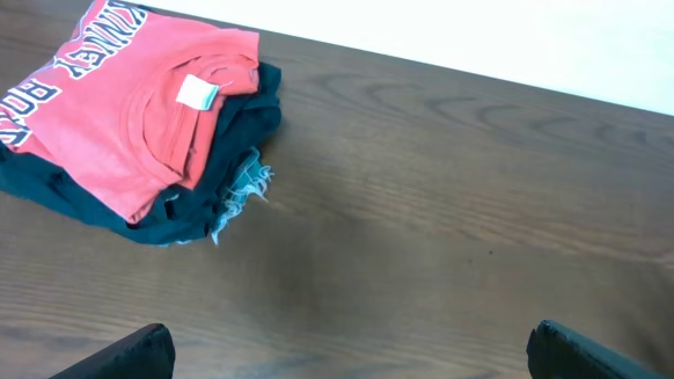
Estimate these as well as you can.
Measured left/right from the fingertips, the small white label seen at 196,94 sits 16.6 cm to the left.
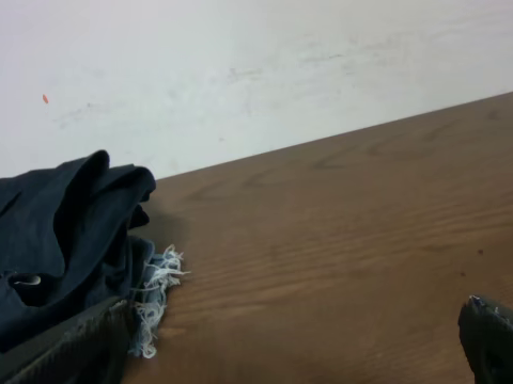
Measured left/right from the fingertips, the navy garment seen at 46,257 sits 17.7 cm to the left.
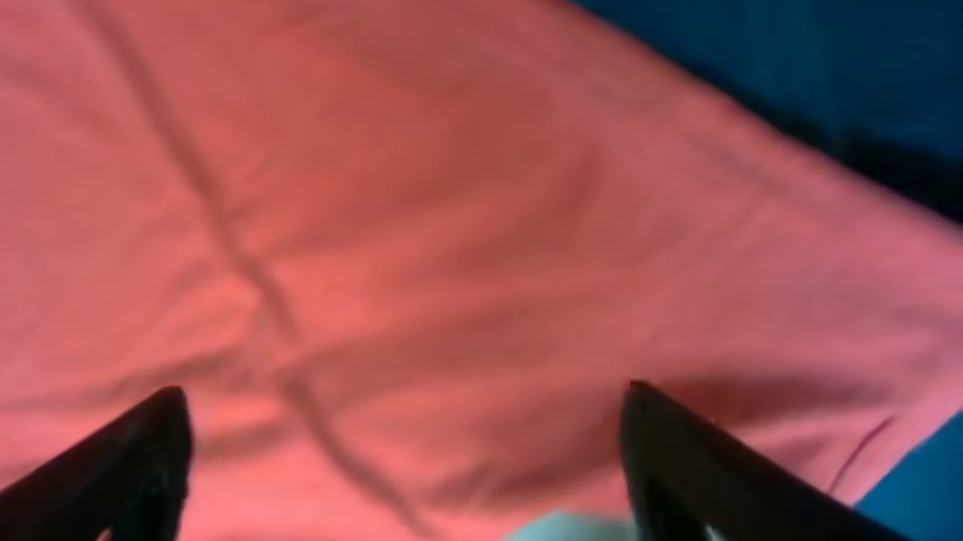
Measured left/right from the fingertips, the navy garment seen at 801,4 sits 15.9 cm to the right.
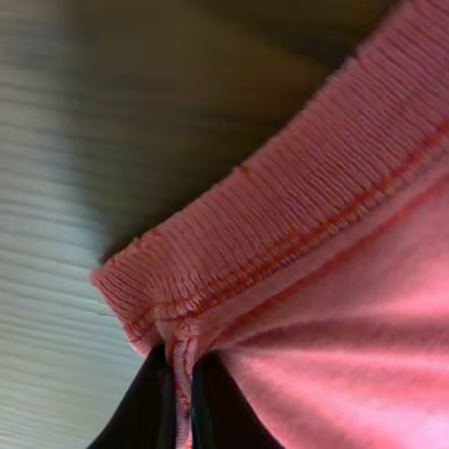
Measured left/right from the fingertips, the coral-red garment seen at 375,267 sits 3.6 cm to the right.
